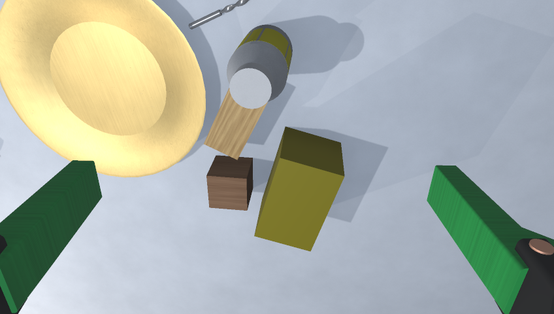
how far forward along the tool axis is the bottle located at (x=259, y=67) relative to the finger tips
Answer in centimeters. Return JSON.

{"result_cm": 15.7}

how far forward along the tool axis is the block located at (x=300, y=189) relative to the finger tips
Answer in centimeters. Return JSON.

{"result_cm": 19.2}

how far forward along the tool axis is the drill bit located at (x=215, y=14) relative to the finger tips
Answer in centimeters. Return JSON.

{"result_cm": 25.0}

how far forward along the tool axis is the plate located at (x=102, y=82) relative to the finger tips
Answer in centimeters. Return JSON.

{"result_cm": 26.9}

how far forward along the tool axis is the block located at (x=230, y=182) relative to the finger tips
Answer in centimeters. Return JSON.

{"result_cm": 22.3}

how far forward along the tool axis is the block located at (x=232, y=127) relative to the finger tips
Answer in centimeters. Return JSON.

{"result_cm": 22.4}

